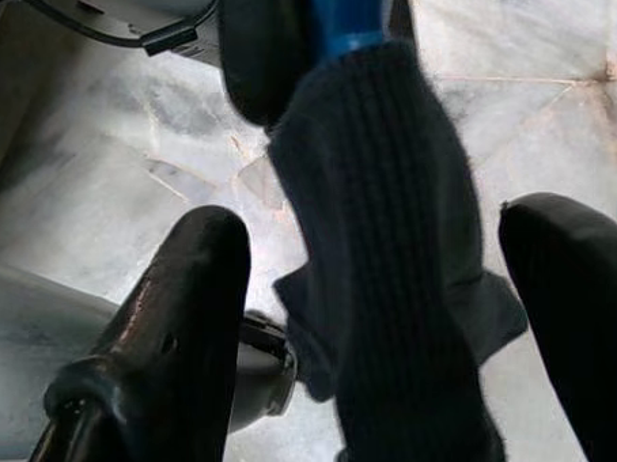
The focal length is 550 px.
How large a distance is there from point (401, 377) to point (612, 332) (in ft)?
0.090

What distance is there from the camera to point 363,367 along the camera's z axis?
71mm

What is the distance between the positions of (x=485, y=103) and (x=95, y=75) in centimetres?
67.8

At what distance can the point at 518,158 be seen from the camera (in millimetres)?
819

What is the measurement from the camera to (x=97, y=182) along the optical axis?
3.086 ft

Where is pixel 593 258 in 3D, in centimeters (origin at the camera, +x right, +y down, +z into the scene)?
(4.0, 0.4, 7.5)

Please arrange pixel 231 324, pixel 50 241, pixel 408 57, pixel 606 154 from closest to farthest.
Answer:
pixel 408 57
pixel 231 324
pixel 606 154
pixel 50 241

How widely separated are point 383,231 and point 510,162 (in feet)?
2.681

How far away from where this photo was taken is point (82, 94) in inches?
38.86

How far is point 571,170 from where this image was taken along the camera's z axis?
800 mm

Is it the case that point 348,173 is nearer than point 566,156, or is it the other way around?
point 348,173

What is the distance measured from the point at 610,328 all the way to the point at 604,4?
96.7 centimetres

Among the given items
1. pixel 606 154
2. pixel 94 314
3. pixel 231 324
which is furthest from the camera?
pixel 606 154

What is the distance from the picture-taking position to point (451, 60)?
0.873 metres

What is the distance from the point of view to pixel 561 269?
81mm

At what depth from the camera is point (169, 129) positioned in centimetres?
93.7

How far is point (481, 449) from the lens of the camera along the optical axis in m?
0.072

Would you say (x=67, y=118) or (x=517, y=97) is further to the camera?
(x=67, y=118)

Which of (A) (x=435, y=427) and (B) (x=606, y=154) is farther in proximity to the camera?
(B) (x=606, y=154)

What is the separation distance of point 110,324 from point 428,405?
0.041m

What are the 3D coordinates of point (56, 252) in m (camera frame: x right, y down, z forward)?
(-0.415, 0.034, 0.924)

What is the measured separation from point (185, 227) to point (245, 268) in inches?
0.55

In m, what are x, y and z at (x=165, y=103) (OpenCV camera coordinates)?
(-0.246, -0.219, 0.949)
